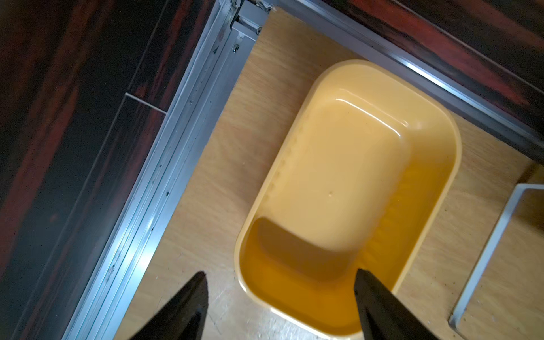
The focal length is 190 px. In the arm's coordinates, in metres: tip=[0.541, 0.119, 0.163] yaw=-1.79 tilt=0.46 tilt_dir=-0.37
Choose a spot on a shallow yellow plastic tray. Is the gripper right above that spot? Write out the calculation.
Shallow yellow plastic tray: at (361, 175)
Going straight down, the gripper lands at: (269, 211)
Offset right in the picture ≈ 0.122 m
Offset up in the picture ≈ 0.045 m
Picture right, in the arm's axes = (cos(yaw), sin(yaw)) = (cos(-1.79), sin(-1.79)) = (-0.217, -0.976)
Picture up, in the arm's axes = (-sin(yaw), cos(yaw)) = (0.976, -0.217)
Move = offset right · picture right + offset up · picture up = 0.122 · (-0.217, -0.976) + 0.045 · (0.976, -0.217) = (0.017, -0.129) m
Target = tip + move = (0.541, 0.119) + (0.017, -0.129) = (0.558, -0.010) m
Length of the move = √(0.017² + (-0.129)²) = 0.130 m
Lined up (within 0.02 m)? 0.130 ≥ 0.02, so no
